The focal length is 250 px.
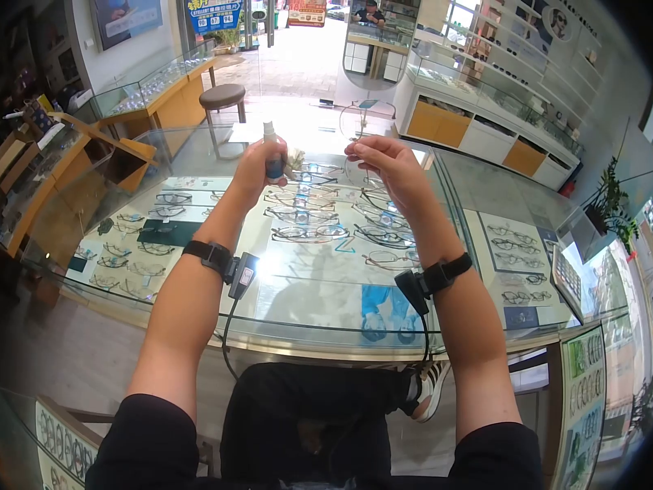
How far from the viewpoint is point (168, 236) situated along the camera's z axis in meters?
0.63

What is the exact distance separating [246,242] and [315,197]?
27.8 cm

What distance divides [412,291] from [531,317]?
659mm

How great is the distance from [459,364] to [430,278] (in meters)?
0.13

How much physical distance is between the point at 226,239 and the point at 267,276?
0.29 metres

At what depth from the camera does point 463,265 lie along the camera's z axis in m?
0.31

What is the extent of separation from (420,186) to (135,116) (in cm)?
236.3

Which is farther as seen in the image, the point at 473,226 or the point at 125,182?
the point at 473,226

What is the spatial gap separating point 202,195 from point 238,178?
46.3 cm

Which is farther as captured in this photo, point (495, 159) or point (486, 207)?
point (495, 159)

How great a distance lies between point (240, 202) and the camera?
34.6 cm

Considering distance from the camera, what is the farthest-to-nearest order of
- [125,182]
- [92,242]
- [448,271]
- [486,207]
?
[486,207]
[92,242]
[125,182]
[448,271]

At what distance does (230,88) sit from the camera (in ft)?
4.73

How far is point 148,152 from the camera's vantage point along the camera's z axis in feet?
1.51

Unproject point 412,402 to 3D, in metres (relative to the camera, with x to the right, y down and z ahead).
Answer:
(0.239, 0.420, 0.549)

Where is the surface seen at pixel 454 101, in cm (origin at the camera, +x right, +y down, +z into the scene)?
(112.6, -124.2, 170.1)

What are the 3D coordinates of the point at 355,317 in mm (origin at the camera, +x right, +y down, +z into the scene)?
(70, 171, 573)

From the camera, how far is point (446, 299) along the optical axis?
0.31m

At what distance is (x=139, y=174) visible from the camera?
0.46m

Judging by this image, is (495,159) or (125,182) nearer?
(125,182)

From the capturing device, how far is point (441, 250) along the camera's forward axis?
0.31m

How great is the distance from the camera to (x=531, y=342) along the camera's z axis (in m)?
0.60

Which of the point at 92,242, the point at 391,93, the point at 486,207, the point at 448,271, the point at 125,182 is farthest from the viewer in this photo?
the point at 391,93
